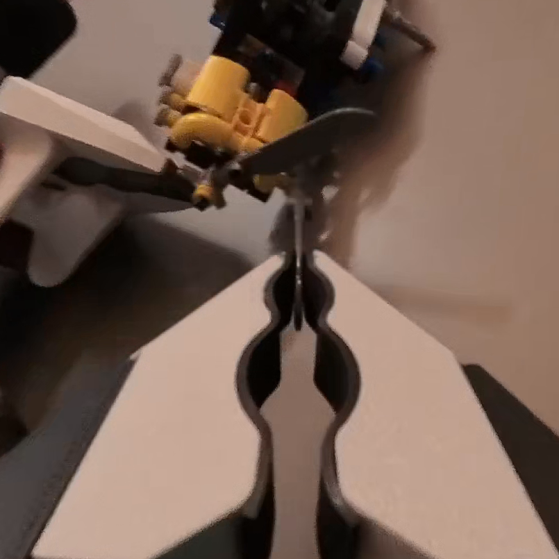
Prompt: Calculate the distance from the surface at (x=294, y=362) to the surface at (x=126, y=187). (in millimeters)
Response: 90 millimeters

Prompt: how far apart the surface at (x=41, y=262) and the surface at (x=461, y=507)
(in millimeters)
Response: 201 millimeters

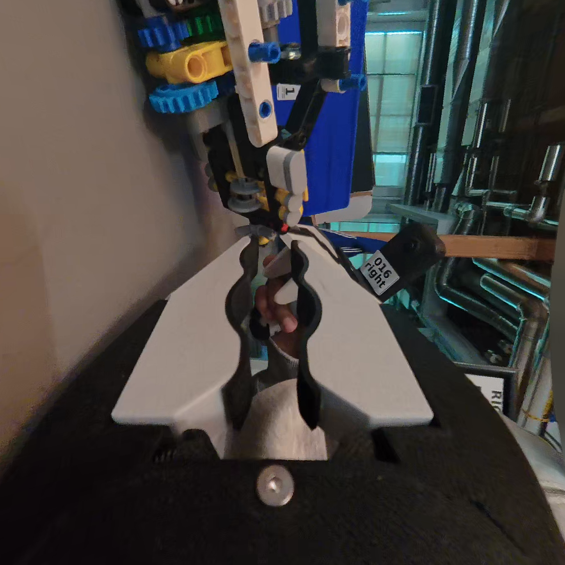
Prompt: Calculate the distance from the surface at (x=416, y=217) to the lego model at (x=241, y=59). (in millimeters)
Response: 5319 millimeters

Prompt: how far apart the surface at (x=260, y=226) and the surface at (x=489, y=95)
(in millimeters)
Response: 5174 millimeters

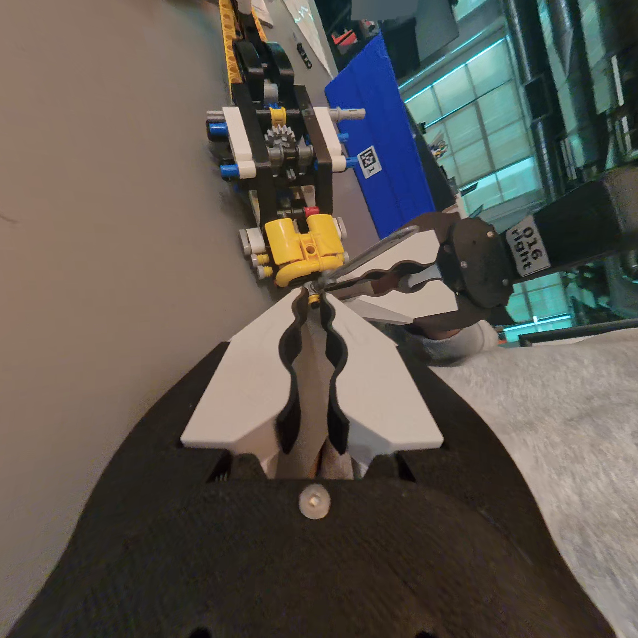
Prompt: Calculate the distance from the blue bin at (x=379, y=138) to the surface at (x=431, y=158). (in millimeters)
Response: 99 millimeters

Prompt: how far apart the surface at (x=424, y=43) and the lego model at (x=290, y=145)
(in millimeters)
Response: 6683 millimeters

